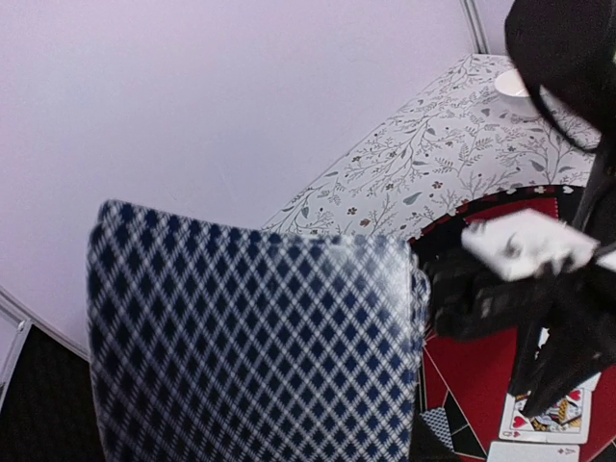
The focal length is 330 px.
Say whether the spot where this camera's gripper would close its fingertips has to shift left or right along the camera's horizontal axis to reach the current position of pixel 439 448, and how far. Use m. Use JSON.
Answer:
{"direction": "right", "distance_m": 0.029}

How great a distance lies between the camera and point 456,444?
0.231 metres

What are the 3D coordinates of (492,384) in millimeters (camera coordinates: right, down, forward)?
(177, 149, 252)

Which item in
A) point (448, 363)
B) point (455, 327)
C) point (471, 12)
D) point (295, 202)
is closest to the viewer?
point (455, 327)

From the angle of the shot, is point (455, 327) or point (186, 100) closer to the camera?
point (455, 327)

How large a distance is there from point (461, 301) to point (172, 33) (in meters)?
0.513

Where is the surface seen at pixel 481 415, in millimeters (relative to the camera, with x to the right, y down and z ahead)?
(162, 173, 238)

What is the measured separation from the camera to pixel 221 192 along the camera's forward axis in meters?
0.552

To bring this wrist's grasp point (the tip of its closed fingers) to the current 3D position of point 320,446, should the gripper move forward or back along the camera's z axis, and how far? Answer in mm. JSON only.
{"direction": "back", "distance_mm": 41}

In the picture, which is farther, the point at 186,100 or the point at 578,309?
the point at 186,100

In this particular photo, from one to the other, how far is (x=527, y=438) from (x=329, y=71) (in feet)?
2.033

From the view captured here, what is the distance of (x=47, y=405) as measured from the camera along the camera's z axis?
0.862ft

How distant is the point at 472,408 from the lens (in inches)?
9.71

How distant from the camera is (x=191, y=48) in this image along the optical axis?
436 mm

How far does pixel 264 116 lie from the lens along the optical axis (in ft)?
1.775

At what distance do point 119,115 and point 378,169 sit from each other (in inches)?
17.26

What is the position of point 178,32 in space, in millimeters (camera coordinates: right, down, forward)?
(-194, -298, 416)

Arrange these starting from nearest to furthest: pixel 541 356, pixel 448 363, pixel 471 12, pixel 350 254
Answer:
pixel 350 254
pixel 541 356
pixel 448 363
pixel 471 12

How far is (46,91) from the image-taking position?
346 millimetres

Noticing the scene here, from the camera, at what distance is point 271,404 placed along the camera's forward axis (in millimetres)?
53

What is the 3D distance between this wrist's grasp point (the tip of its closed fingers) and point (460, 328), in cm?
5.8

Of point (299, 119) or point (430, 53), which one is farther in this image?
point (430, 53)

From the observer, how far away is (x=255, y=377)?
53 mm

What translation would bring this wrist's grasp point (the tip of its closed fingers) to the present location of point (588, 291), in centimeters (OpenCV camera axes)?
(13.5, -2.1, 2.0)

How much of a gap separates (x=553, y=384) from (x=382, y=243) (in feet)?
0.497

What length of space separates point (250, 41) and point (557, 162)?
0.516 metres

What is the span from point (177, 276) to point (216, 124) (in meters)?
0.500
